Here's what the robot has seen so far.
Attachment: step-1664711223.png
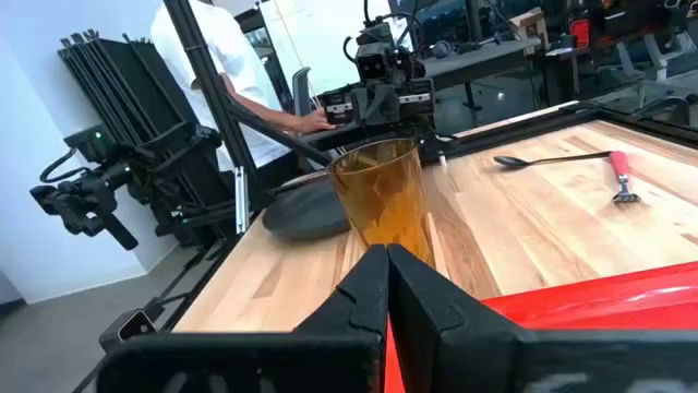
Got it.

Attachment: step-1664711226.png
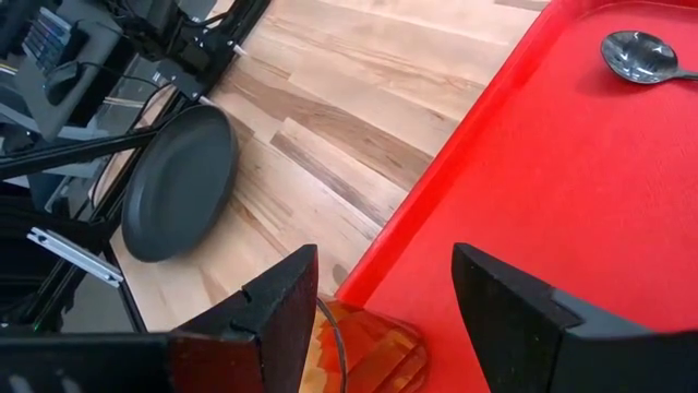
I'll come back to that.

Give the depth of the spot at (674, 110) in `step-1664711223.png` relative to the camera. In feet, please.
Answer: 1.9 feet
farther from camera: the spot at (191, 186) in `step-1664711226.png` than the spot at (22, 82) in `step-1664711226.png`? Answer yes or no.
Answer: no
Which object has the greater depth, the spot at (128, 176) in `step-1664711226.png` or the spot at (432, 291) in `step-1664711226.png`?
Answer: the spot at (128, 176) in `step-1664711226.png`
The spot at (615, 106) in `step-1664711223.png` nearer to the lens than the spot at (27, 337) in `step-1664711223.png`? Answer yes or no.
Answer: yes
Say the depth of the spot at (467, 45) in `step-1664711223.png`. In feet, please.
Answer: 4.5 feet
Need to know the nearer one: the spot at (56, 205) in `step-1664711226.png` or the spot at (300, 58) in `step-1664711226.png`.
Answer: the spot at (300, 58) in `step-1664711226.png`
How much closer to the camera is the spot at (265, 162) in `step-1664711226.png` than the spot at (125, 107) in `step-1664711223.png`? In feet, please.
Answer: 7.1 feet
